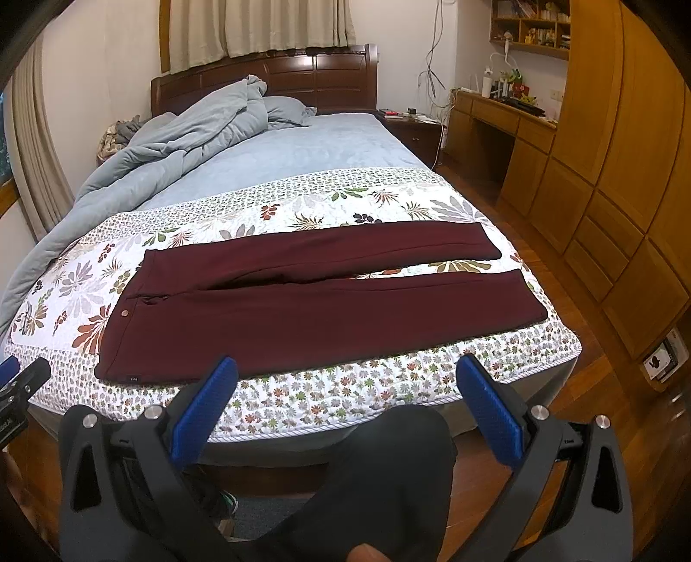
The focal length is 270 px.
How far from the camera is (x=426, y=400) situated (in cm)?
34.6

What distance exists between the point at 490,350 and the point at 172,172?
4.378 ft

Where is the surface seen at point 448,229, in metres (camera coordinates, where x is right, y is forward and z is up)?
(0.243, 0.598, 0.136)

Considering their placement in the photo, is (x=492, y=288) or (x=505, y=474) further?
(x=505, y=474)

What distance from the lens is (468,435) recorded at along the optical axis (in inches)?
26.97

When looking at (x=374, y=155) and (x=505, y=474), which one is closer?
(x=505, y=474)

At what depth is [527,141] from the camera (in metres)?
1.221

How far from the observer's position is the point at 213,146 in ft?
3.635

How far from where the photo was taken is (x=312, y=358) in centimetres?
37.7

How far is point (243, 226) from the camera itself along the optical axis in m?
0.679

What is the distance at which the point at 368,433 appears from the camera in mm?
308

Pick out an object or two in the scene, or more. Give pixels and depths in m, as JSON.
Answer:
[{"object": "wooden desk", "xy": [497, 113], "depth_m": 1.400}]

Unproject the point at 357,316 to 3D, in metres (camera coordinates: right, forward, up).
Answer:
(0.018, 0.427, -0.049)

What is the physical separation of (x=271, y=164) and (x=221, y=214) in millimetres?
404

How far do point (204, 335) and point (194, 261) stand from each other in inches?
9.08

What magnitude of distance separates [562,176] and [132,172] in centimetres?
227.5

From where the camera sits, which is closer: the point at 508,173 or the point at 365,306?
the point at 365,306

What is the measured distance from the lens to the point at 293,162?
3.339 ft
